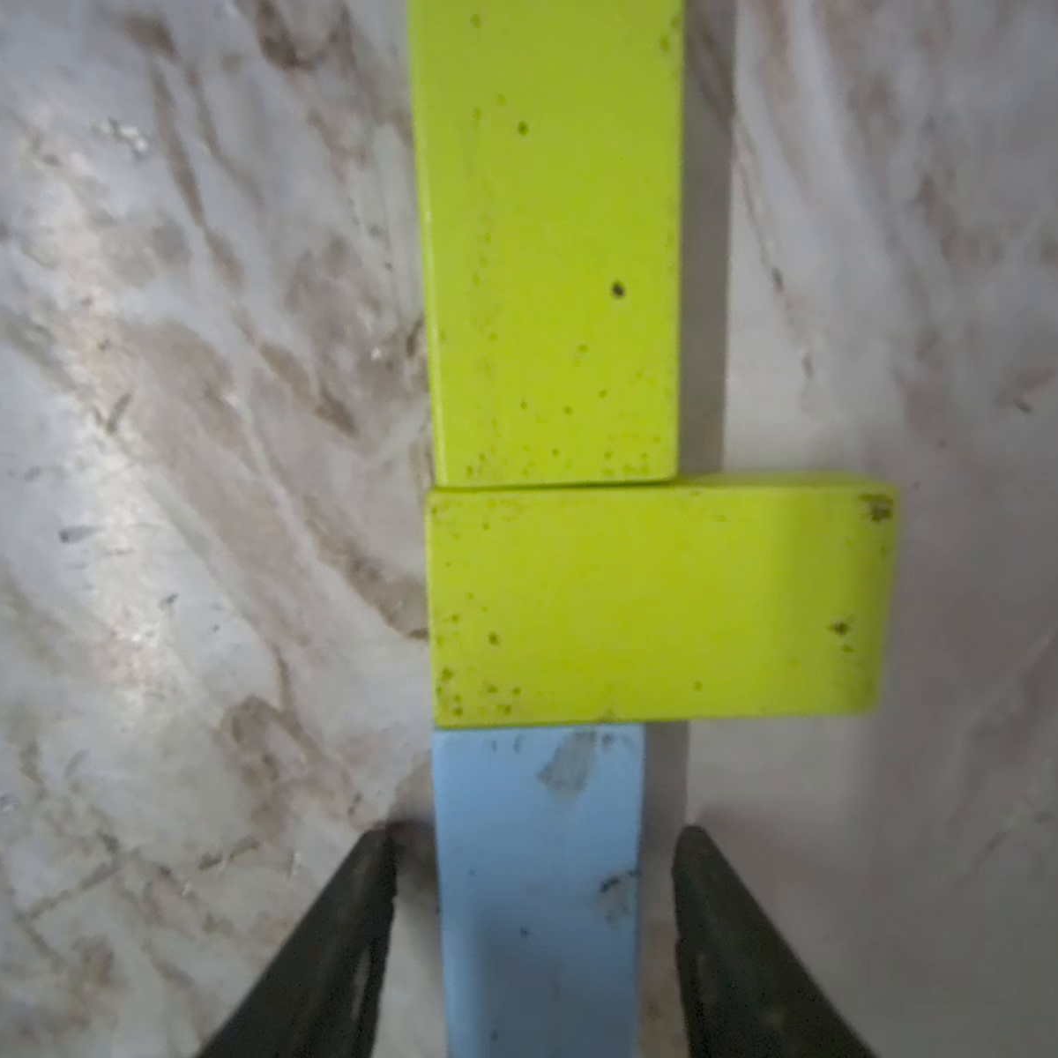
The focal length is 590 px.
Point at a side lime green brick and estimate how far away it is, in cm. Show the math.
Location: (544, 85)
Edge pixels: (423, 243), (678, 243)
Size in pixels = 678 − 423 = 255 px
Real size ≈ 2.9 cm
Distance from the camera = focal length × real size ÷ size in pixels = 590 × 2.9 ÷ 255 = 6.7 cm
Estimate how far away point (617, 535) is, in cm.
7.4
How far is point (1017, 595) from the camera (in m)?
0.09
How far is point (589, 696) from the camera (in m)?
0.08
